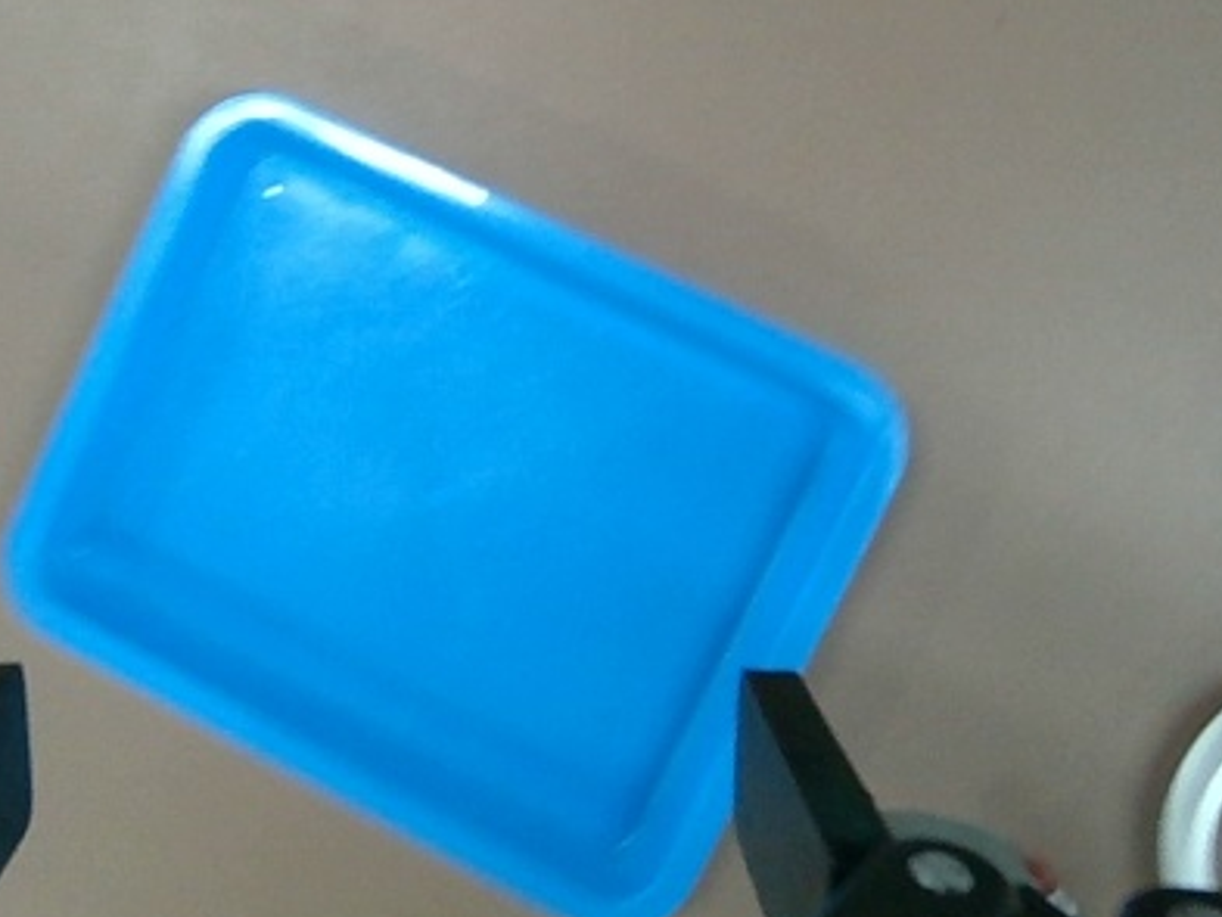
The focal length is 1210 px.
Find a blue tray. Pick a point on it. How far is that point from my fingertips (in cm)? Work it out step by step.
Where the fingertips would meet: pixel (382, 736), depth ≈ 16.4 cm
Blue tray: pixel (436, 498), depth ≈ 54.2 cm
Ahead = object depth - fingertip depth = 54.2 - 16.4 = 37.8 cm
Right of the fingertips ≈ 0.1 cm
Down from the fingertips ≈ 3.6 cm
Distance = √(ahead² + right² + down²) = √(37.8² + 0.1² + 3.6²) = 38.0 cm
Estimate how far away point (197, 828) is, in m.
0.557
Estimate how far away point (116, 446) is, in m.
0.557
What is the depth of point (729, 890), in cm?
52.7
